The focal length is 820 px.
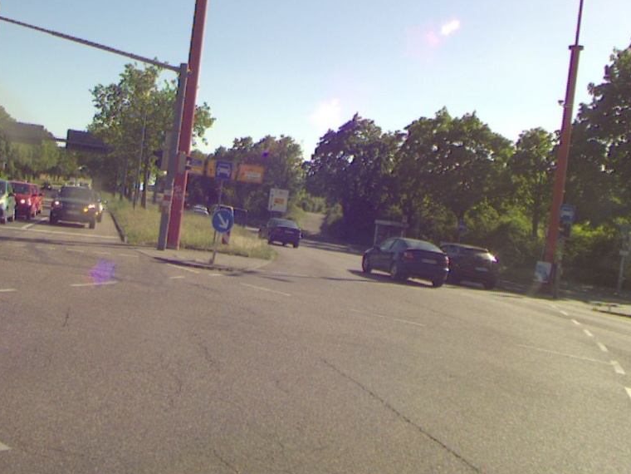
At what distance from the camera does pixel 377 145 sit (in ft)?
259

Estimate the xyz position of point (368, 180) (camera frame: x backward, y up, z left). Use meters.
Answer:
(-75.52, 4.98, -4.50)

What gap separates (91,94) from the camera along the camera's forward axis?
58.1 metres

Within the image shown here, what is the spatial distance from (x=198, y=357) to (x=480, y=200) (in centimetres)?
6141

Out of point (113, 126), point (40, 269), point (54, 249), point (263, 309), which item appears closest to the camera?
point (263, 309)

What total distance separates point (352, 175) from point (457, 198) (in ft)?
45.4

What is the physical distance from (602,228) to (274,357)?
45814 mm

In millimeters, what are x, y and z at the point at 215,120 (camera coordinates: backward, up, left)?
(-60478, 8370, 7507)

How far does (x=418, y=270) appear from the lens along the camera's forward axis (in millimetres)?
26828

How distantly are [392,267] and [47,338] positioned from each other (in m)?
20.7

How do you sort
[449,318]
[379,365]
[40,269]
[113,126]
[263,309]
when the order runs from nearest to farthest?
[379,365] → [263,309] → [40,269] → [449,318] → [113,126]

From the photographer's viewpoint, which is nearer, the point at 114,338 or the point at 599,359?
the point at 114,338

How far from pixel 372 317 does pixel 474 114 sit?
179 feet

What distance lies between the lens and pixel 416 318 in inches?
636

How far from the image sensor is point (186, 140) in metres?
25.2

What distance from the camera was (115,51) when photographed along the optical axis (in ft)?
73.4

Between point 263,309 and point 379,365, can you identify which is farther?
point 263,309

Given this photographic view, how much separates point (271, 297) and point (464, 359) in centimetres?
516

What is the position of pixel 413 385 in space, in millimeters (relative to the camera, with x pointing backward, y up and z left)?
(-8509, -1427, -943)

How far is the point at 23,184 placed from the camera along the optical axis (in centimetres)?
3937

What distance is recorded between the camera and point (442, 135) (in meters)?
65.6

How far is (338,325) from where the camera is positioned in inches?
497

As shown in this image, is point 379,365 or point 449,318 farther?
point 449,318
